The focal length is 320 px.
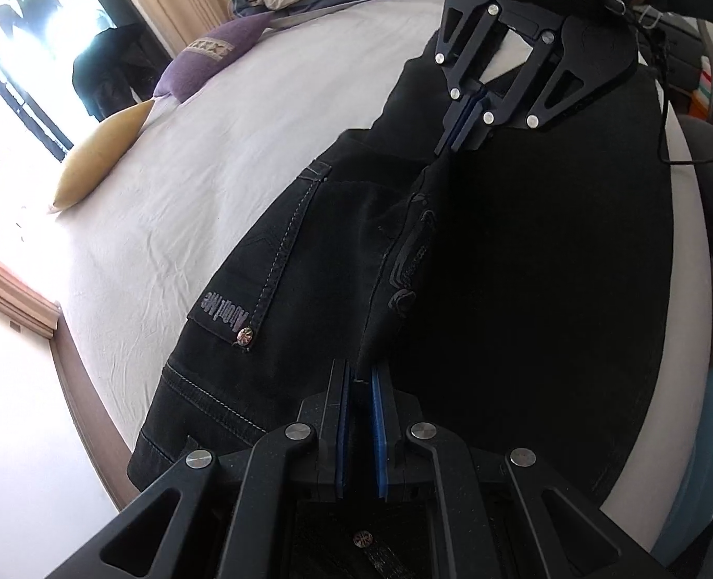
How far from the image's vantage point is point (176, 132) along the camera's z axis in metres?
0.590

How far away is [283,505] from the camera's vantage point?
0.052m

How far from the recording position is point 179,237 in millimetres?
368

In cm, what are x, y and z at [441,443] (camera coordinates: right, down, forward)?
(2.0, 3.7, 7.0)

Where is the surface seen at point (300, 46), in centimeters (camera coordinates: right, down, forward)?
(-14.5, -62.3, 64.5)

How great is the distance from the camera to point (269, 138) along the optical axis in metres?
0.416

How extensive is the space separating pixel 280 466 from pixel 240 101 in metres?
0.678

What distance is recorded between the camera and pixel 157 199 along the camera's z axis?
44.6 cm

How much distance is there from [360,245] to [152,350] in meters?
0.274

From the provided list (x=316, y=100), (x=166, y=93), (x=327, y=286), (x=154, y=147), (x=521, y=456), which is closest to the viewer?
(x=521, y=456)

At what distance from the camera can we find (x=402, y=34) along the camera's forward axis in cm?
52.1

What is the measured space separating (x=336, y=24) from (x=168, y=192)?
0.700m

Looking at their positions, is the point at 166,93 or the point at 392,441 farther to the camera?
the point at 166,93

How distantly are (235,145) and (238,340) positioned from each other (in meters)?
0.405

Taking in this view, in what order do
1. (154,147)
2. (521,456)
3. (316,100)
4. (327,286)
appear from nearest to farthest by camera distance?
(521,456), (327,286), (316,100), (154,147)

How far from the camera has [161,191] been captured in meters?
0.456

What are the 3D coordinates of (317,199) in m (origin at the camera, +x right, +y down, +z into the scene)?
(-0.022, -0.050, 0.171)

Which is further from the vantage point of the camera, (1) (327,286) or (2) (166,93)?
(2) (166,93)

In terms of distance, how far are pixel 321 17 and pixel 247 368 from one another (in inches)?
47.11

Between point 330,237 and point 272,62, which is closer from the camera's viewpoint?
point 330,237

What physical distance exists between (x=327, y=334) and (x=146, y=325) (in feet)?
0.939

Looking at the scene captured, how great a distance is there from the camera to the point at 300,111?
1.416 ft

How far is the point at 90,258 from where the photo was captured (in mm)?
457
